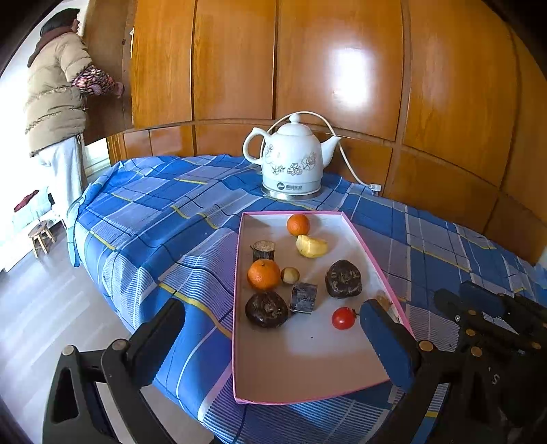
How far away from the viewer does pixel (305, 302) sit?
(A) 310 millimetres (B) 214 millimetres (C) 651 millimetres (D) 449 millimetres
(B)
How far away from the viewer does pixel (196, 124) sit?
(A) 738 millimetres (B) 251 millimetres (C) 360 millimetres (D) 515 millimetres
(A)
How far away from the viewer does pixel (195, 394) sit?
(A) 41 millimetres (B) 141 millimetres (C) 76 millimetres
(B)
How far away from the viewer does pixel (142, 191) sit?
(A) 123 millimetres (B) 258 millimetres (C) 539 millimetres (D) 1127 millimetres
(C)
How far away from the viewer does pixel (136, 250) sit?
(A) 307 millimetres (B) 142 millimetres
(A)
